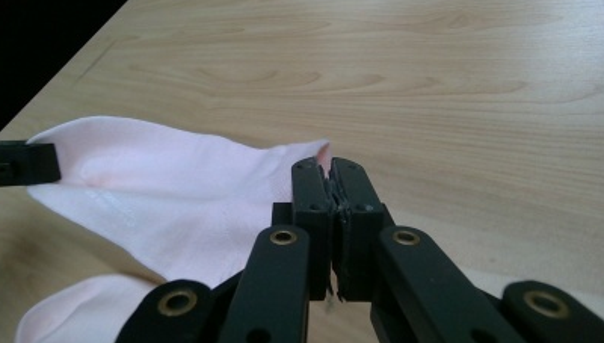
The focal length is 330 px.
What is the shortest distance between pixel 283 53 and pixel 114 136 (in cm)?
15.5

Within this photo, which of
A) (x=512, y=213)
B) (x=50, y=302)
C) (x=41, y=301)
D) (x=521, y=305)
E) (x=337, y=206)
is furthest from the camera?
(x=41, y=301)

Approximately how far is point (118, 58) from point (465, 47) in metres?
0.397

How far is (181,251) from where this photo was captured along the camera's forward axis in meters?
0.184

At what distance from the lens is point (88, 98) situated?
1.240 feet

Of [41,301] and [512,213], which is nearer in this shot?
[512,213]

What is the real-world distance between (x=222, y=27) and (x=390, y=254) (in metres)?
0.350

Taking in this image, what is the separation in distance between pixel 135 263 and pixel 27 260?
0.117m

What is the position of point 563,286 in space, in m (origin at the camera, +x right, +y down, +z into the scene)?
(0.104, 0.046, 0.132)

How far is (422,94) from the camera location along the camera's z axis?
20.8cm

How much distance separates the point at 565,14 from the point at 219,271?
258mm

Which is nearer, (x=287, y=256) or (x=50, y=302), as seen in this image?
(x=287, y=256)

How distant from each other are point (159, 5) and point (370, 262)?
1.663ft

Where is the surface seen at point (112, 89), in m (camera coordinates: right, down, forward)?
(-0.215, -0.093, 0.367)

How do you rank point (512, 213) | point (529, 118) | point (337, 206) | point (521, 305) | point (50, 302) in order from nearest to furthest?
point (521, 305) → point (337, 206) → point (512, 213) → point (529, 118) → point (50, 302)

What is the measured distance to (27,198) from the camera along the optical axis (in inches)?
12.17

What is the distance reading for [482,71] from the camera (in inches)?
7.91

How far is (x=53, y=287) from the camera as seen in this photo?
233 millimetres

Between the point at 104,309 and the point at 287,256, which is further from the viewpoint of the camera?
the point at 104,309

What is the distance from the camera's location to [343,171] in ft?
0.320

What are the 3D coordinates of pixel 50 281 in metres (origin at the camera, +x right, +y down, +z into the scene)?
(-0.184, 0.081, 0.237)

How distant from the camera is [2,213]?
0.311m

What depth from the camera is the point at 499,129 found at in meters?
0.177
